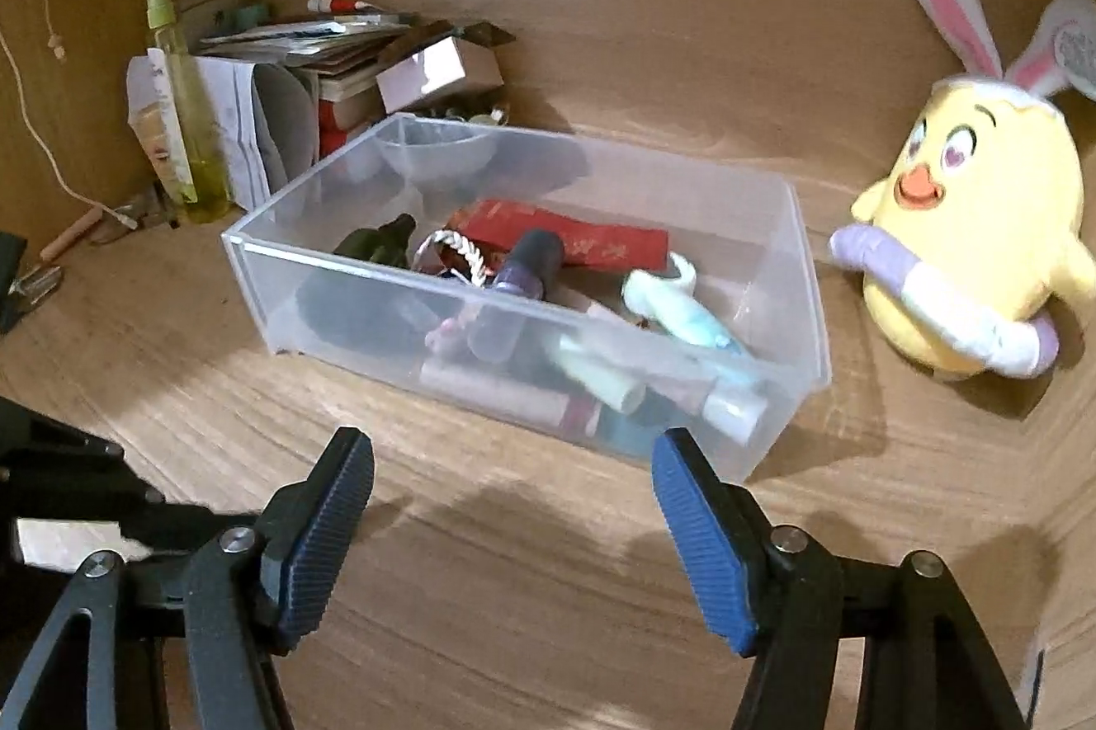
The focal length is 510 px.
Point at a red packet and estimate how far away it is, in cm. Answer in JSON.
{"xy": [493, 223], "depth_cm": 29.5}
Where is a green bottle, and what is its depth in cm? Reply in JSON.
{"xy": [204, 193], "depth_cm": 36.5}
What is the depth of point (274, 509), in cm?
8.1
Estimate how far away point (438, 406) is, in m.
0.24
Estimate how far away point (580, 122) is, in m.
0.39
